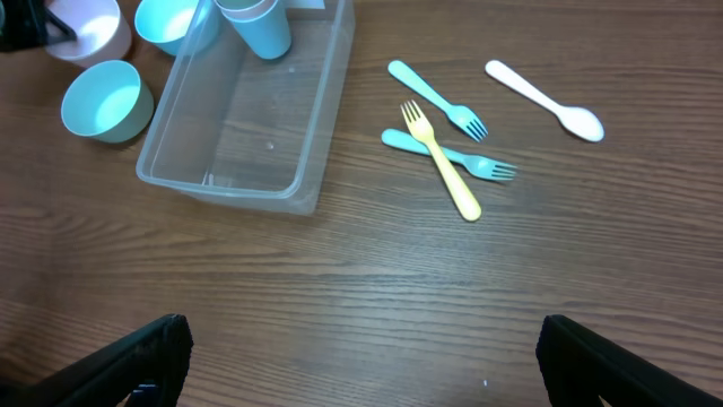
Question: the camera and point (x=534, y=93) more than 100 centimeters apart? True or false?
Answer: false

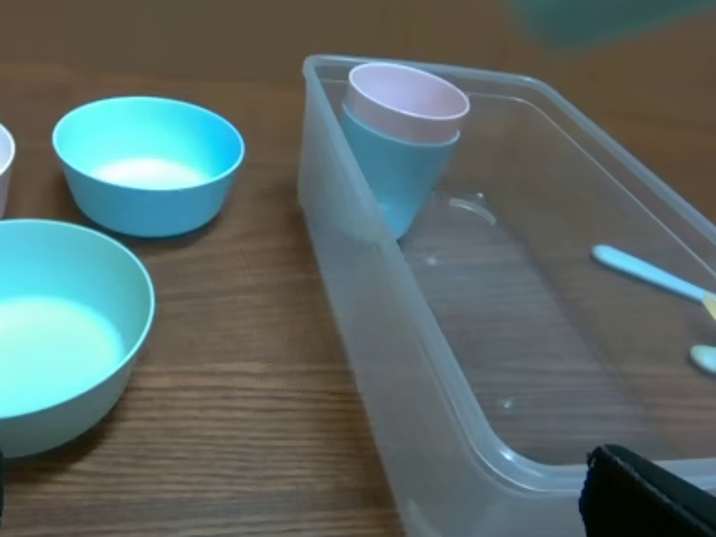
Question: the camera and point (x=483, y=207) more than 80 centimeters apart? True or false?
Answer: false

